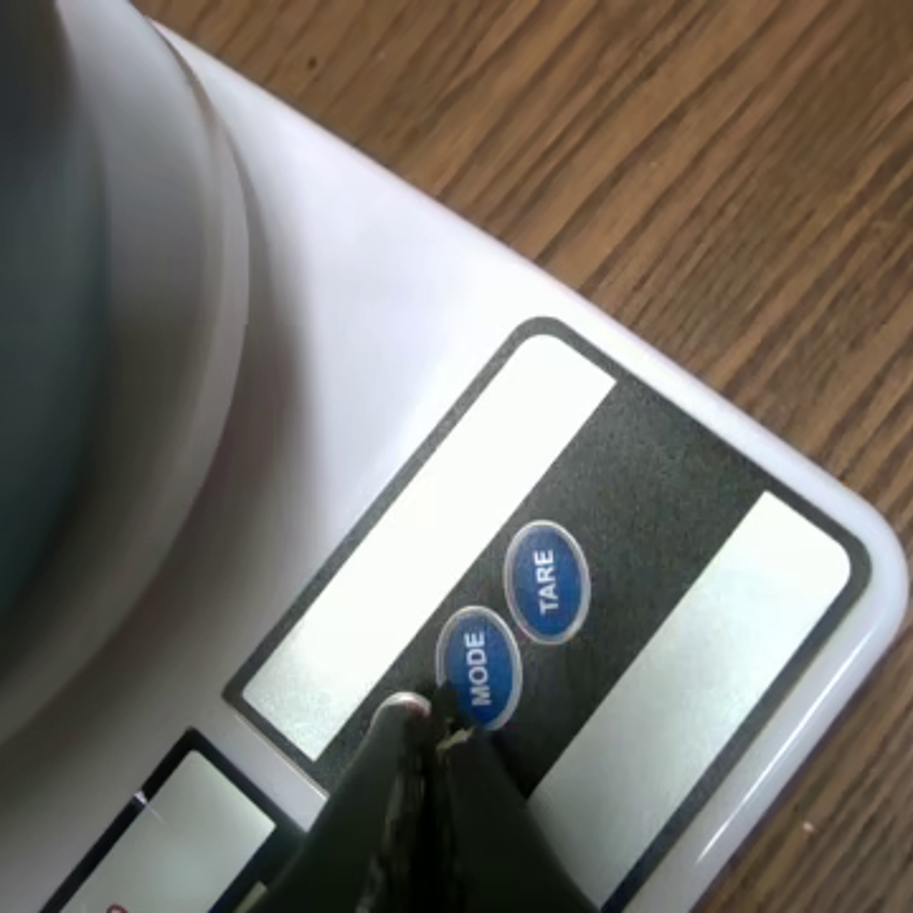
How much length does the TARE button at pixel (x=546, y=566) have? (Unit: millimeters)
roughly 15 mm
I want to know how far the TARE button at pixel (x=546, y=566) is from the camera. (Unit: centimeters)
roughly 10.8 cm
